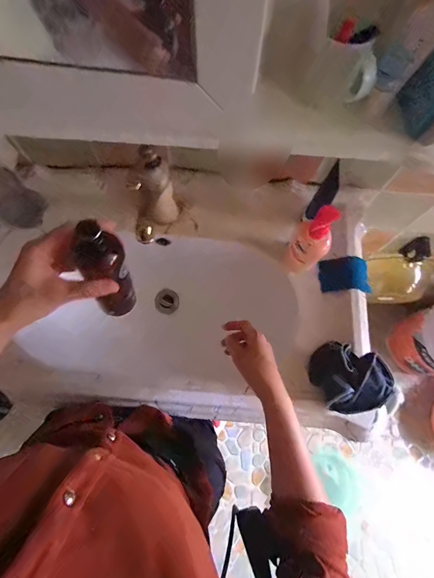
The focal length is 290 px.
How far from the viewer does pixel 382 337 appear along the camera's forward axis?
52.52 inches

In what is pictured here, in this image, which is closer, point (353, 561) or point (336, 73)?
point (336, 73)

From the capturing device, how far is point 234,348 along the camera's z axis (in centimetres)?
46.9

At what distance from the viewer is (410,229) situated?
0.77 metres

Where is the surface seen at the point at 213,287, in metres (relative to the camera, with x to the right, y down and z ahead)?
(-0.011, -0.003, 0.877)

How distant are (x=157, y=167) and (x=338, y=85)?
0.991ft

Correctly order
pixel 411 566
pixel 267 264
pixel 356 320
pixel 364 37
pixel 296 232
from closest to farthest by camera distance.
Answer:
pixel 364 37, pixel 356 320, pixel 296 232, pixel 267 264, pixel 411 566

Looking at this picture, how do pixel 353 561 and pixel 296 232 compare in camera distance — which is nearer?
pixel 296 232

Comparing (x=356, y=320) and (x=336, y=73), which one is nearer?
(x=336, y=73)

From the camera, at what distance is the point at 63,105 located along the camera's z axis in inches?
17.43

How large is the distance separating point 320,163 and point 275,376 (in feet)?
1.39

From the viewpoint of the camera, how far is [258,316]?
0.89 meters

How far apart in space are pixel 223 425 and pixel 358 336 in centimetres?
89.8

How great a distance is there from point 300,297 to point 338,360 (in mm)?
167

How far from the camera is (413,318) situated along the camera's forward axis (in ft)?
4.04

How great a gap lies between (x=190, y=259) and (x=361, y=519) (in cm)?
126.0

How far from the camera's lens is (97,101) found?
490 mm

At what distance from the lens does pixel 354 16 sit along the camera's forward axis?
0.29m

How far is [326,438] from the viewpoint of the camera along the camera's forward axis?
48.56 inches

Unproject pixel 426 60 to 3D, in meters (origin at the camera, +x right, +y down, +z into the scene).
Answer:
(0.217, -0.237, 0.303)

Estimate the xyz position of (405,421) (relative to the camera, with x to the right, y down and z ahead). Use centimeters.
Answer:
(85.3, 59.7, 132.2)

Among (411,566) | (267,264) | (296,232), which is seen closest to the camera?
(296,232)

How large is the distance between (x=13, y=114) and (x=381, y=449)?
5.012 feet
